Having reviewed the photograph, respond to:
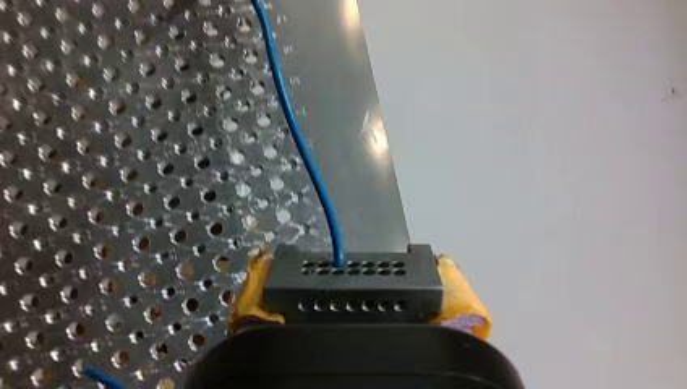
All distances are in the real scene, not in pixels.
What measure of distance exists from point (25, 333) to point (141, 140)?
0.389 ft

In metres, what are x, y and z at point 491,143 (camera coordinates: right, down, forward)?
(0.095, -0.042, 0.317)

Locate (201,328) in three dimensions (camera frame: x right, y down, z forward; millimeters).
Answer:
(-80, 66, 270)

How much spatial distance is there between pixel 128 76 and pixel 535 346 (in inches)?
11.53

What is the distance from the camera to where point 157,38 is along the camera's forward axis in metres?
0.287

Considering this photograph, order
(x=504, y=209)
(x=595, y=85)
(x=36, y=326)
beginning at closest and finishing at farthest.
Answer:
(x=36, y=326) → (x=504, y=209) → (x=595, y=85)

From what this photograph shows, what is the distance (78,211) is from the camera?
0.268 m

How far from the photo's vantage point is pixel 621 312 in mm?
319

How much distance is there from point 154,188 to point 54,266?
2.58 inches

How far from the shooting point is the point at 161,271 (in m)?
0.271

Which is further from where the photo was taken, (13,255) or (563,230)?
(563,230)

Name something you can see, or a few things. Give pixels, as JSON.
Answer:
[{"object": "black connector", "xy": [354, 281]}]

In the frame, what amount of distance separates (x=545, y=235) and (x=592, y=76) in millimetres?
117

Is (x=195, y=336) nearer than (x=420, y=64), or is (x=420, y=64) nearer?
(x=195, y=336)

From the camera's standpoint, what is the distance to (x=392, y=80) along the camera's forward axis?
311 mm

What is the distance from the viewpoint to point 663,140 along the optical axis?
0.338 metres

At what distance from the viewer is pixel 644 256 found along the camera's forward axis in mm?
326

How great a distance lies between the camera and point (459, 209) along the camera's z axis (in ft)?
1.009
